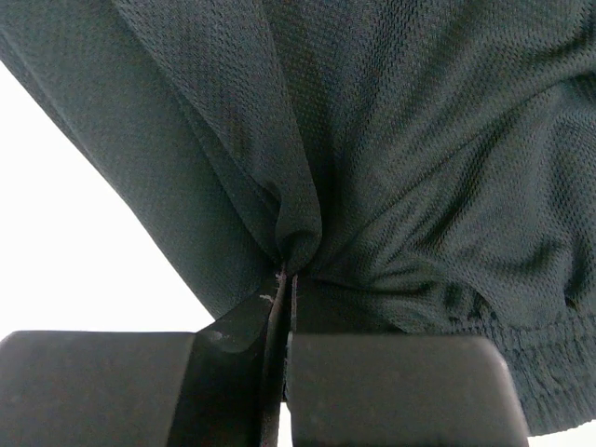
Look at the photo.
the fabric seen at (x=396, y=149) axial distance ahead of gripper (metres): 0.012
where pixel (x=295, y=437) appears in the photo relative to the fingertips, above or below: below
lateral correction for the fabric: right
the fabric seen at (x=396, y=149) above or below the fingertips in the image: above
